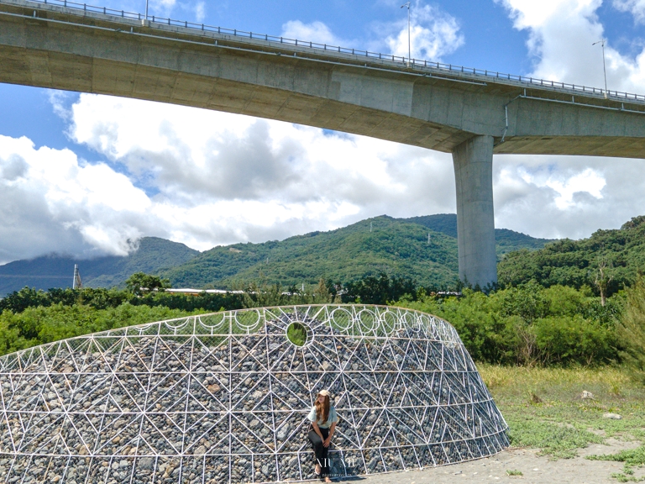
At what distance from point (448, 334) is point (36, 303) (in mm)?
32696

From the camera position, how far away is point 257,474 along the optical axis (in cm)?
901

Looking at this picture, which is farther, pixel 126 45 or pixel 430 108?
pixel 430 108

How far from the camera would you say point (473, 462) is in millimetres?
10473

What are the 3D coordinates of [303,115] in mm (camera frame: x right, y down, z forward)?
(-1053, -7106, 33288)

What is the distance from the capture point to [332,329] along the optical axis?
10.6 metres

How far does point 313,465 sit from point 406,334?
3.18m

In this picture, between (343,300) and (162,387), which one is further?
(343,300)

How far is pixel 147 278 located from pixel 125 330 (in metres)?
44.6

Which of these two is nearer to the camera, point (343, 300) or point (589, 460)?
point (589, 460)

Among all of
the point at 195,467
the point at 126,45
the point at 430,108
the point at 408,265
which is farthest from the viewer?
the point at 408,265

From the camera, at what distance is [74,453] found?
9.17m

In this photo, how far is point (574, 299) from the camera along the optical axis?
34.3 meters

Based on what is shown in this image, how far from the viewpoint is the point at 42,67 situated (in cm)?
2928

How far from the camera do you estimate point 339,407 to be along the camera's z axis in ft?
32.2

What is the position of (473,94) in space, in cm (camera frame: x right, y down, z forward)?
(908, -888, 3540)

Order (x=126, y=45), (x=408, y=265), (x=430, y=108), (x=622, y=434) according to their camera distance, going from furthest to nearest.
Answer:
(x=408, y=265)
(x=430, y=108)
(x=126, y=45)
(x=622, y=434)

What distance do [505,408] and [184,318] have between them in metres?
10.8

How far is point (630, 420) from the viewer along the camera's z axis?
575 inches

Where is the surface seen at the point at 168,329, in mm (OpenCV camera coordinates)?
(-2642, 1506, 10228)

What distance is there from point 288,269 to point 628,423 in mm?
63730

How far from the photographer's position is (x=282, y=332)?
33.8ft

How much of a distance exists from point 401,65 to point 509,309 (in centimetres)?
1462
